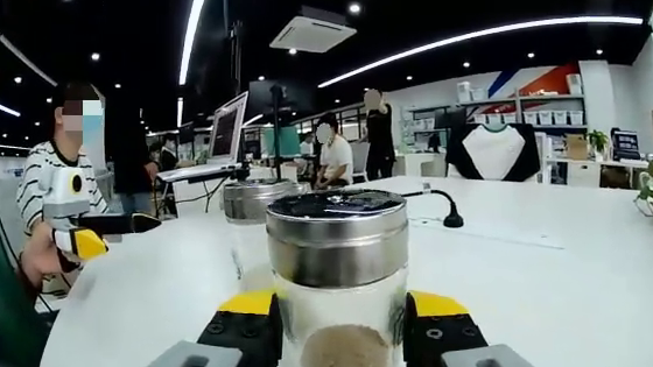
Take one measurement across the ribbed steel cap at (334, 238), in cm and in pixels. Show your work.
Actual span: about 4.8 cm
Endpoints: (268, 238), (407, 238)
Span in the image = 407 - 268 = 139 px
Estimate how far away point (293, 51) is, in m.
3.776
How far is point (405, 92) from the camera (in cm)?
583.5
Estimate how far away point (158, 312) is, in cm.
16.7
